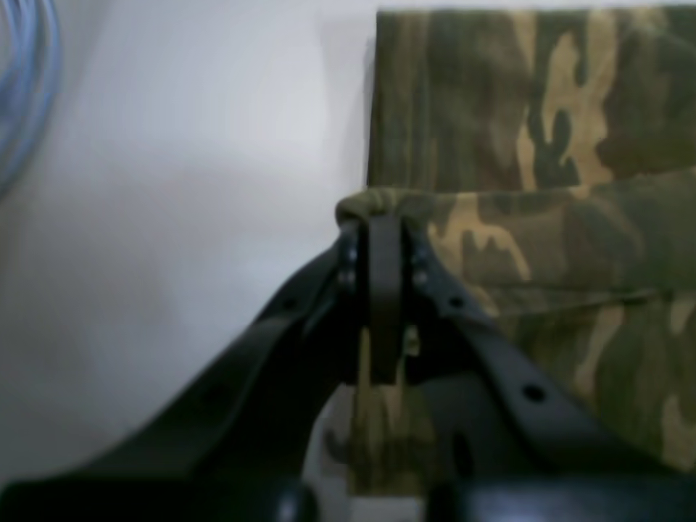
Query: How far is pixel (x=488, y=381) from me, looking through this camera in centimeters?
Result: around 6.4 cm
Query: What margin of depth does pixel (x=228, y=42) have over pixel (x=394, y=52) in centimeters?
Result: around 4.4 cm
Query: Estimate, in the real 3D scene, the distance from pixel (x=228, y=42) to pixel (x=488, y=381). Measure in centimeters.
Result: around 20.2 cm
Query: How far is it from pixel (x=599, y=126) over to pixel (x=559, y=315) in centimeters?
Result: around 7.6 cm
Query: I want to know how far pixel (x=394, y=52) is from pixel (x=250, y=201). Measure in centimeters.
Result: around 9.4 cm
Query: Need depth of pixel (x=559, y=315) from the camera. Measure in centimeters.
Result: around 14.1 cm
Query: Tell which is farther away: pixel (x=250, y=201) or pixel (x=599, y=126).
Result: pixel (x=250, y=201)
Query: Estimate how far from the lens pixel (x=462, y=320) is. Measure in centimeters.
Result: around 7.8 cm
